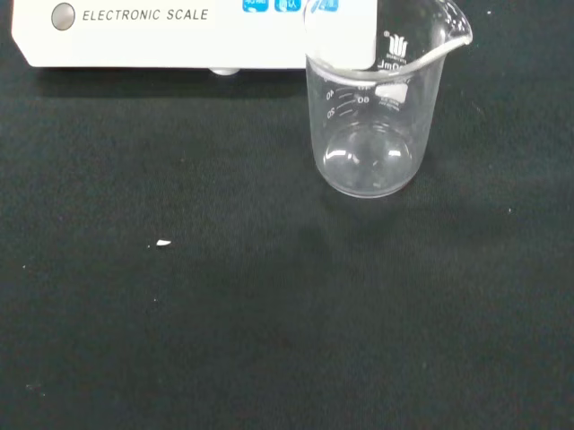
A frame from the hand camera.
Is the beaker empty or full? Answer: Empty
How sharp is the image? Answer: Slightly soft
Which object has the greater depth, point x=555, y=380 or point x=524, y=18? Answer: point x=524, y=18
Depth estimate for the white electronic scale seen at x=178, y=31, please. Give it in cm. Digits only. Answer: 27.4
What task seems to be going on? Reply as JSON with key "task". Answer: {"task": "lab weighing or measuring setup"}
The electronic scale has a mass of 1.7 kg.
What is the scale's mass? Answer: 1.7 kg
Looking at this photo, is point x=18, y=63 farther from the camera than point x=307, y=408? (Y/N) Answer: Y
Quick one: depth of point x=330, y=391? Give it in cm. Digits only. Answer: 20.1
